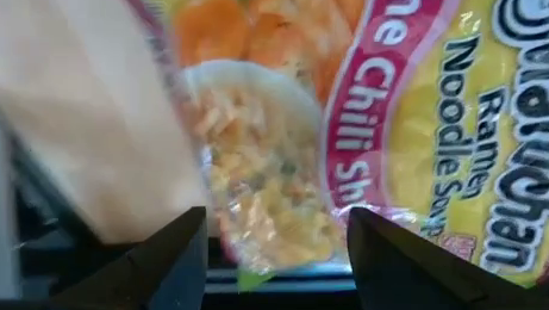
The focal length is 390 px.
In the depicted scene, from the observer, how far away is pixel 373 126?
0.102 m

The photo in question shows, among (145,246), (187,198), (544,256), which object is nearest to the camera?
(145,246)

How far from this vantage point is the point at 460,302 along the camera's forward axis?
0.202ft

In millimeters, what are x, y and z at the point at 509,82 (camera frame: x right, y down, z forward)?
(56, -17, 97)

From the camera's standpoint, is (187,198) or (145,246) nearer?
(145,246)

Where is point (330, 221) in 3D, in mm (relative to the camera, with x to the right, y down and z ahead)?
(16, 20, 117)

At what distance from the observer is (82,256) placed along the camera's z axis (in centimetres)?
20.9

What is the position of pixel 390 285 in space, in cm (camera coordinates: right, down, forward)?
(2.4, 2.7, 8.3)

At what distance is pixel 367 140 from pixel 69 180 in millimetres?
143

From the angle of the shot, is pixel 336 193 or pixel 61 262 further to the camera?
pixel 61 262

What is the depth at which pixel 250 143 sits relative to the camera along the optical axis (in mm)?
107

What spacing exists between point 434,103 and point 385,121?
0.040 feet

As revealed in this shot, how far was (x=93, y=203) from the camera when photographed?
188 millimetres

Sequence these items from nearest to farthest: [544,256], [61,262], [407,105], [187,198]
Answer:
[407,105] < [544,256] < [187,198] < [61,262]

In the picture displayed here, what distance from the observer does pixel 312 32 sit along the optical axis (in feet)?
0.293

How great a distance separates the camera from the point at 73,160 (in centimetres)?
16.8

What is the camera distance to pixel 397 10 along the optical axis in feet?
0.282

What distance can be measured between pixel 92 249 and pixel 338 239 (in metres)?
0.154

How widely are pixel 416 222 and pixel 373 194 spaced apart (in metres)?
0.016

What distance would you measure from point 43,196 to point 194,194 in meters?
0.079

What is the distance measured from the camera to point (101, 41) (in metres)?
0.128

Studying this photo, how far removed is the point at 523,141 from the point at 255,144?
2.74 inches
